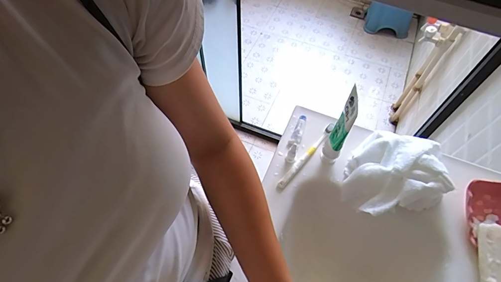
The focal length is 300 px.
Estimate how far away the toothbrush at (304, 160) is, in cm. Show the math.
Edge pixels: (333, 123), (278, 188)
Physical span across the line of sight ≈ 17.3 cm
Span in the image = √((333 − 278)² + (188 − 123)²) = 85 px
Distance = focal length × physical span ÷ span in the image = 300 × 17.3 ÷ 85 = 61.1 cm
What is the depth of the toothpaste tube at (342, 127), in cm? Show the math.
Edge pixels: (357, 91), (325, 160)
Physical span across the line of sight ≈ 13.5 cm
Span in the image = √((357 − 325)² + (160 − 91)²) = 76 px
Distance = focal length × physical span ÷ span in the image = 300 × 13.5 ÷ 76 = 53.3 cm
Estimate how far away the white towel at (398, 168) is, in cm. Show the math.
Edge pixels: (341, 187), (455, 187)
Physical span across the line of sight ≈ 21.6 cm
Span in the image = 455 − 341 = 114 px
Distance = focal length × physical span ÷ span in the image = 300 × 21.6 ÷ 114 = 56.8 cm
